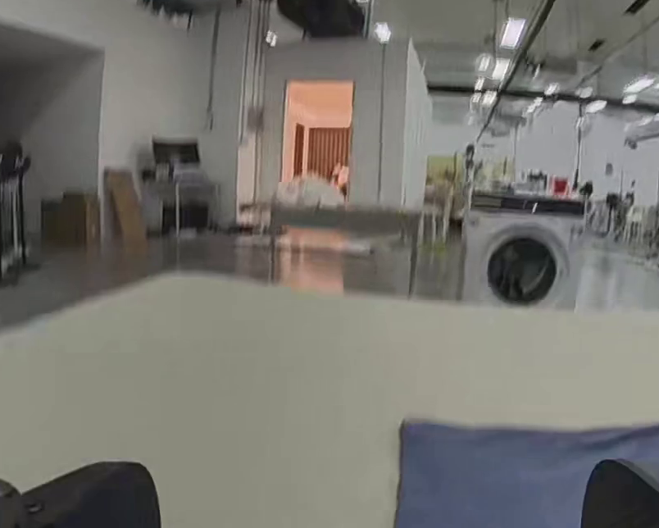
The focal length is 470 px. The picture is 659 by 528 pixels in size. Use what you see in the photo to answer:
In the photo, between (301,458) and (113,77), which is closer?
(301,458)

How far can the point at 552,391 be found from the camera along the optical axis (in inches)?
25.76

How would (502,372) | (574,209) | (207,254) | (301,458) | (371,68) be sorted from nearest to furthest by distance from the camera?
(301,458) → (502,372) → (574,209) → (207,254) → (371,68)

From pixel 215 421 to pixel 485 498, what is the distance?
13.36 inches

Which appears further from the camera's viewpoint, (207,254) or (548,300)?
(207,254)

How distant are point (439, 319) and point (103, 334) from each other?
2.346 feet

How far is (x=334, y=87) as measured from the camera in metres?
7.146

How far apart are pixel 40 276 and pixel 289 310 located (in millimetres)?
3525

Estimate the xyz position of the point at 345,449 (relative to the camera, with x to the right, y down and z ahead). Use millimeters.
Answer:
(16, 218, 519)

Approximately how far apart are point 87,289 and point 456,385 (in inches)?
131.71

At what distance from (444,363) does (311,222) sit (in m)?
1.576

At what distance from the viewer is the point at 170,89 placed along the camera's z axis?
616.0 centimetres

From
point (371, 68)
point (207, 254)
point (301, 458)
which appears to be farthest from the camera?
point (371, 68)

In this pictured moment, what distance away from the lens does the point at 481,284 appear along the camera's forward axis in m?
2.199

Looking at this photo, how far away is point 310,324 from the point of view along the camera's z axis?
3.213ft

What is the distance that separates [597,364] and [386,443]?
0.476 meters

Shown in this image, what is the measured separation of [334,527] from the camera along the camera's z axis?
390 millimetres

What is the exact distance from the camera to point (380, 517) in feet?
1.322

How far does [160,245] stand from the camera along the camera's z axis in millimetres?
5401

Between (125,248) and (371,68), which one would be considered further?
(371,68)

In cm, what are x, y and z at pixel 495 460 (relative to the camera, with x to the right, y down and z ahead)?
(18.8, 23.0, 48.4)

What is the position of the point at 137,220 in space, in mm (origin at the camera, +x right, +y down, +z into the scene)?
(-2465, -543, 5631)

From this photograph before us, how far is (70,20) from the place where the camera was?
4.269m
